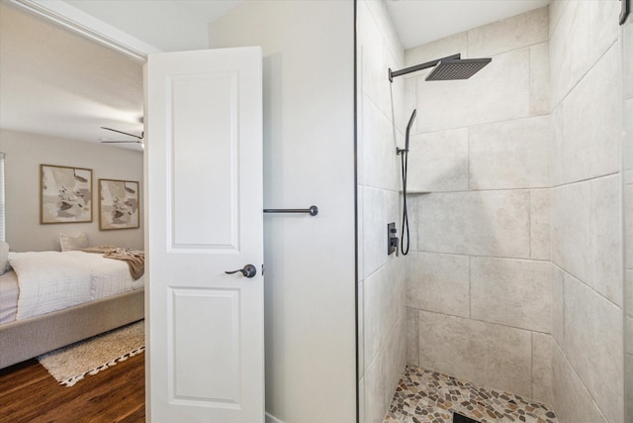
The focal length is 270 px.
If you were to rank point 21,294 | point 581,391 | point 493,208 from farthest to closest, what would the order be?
point 21,294 → point 493,208 → point 581,391

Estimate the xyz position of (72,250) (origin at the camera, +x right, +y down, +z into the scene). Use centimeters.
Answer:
(-407, 64, 444)

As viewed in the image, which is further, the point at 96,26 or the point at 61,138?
the point at 61,138

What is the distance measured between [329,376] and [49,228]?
5592 mm

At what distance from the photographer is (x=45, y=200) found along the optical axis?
4.43m

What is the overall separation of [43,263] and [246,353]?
9.41ft

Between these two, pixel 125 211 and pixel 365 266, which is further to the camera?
pixel 125 211

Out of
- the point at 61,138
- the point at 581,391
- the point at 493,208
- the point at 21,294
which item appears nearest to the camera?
the point at 581,391

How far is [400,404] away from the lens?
5.24 ft

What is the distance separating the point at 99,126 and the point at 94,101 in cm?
117

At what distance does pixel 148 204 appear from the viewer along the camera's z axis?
1436 millimetres

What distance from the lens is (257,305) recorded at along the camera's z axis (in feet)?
4.43

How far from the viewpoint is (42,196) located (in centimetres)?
439

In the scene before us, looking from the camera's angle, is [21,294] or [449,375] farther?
[21,294]

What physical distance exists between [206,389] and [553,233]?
2.10 metres

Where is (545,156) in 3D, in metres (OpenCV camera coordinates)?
(1.35, -0.33, 1.57)

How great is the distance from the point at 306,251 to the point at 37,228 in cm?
543

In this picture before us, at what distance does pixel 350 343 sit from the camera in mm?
1231

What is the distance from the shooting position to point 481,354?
1.75 m

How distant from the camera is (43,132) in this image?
14.1 ft

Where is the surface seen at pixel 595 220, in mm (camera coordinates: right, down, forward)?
(1072, 34, 1021)

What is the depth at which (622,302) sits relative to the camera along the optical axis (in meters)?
0.84

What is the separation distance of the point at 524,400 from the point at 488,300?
1.96 ft
